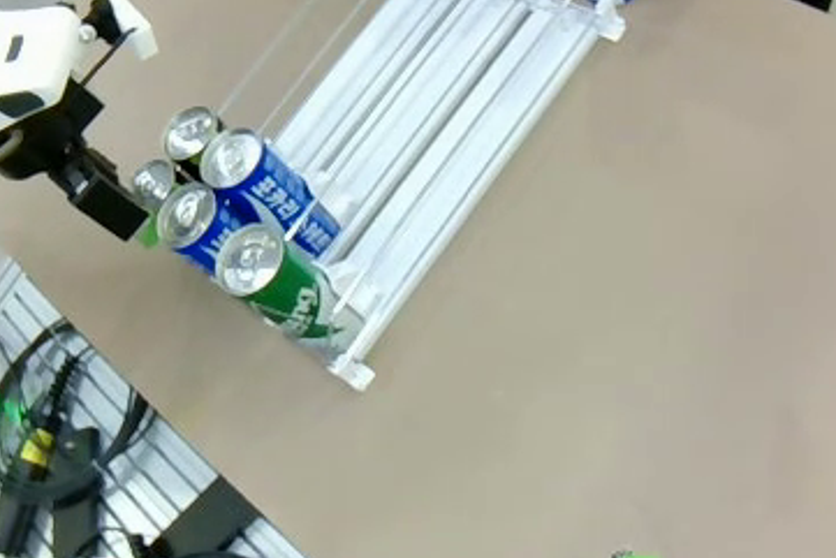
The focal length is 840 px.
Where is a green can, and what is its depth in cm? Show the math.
Position in the image: (262, 269)
Edge pixels: (264, 315), (312, 263)
Apparent span = sqrt((312 - 264)^2 + (315 - 263)^2) = 71 px
Actual span: about 4.9 cm
Distance from the camera = focal length * actual span / apparent span = 840 * 4.9 / 71 = 58.0 cm
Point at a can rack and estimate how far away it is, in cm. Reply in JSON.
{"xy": [427, 105], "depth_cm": 71.8}
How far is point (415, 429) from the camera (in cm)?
62.0
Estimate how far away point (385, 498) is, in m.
0.610
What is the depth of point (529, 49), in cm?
69.8
